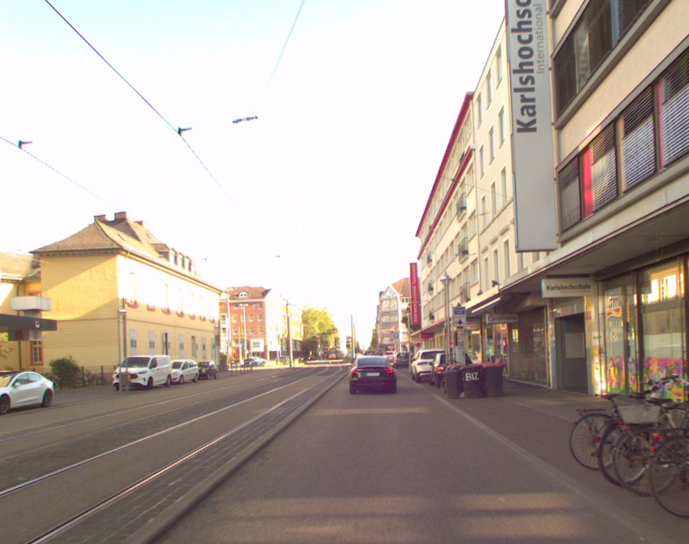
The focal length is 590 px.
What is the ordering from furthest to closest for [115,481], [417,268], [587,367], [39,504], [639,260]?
[417,268] → [587,367] → [639,260] → [115,481] → [39,504]

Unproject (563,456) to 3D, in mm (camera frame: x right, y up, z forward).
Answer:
(3042, -2523, 7831)

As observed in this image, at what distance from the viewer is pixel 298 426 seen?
1225cm

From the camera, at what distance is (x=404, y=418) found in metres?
13.2

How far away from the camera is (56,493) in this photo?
6393 mm

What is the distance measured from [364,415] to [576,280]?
7.06 m

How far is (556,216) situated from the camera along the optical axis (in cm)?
1949

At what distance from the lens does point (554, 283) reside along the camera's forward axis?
53.3 ft

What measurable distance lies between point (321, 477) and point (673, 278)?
1128 centimetres

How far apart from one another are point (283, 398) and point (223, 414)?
5.22 m

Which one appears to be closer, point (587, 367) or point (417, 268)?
point (587, 367)

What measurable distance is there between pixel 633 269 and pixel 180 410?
12.3m

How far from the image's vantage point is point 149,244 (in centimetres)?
5421

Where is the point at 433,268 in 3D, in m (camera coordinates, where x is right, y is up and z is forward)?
(8.85, 0.17, 58.22)

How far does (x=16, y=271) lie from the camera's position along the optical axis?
5323cm

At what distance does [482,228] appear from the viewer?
1279 inches

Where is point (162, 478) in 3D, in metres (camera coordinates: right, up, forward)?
(-2.16, -2.44, 6.87)

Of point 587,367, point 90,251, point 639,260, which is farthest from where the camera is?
point 90,251

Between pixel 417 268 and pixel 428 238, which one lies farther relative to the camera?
pixel 417 268

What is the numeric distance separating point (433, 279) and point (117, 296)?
29.9 metres

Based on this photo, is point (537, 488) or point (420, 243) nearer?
point (537, 488)

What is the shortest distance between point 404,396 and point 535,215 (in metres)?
7.36

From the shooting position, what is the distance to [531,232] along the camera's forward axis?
63.0 ft
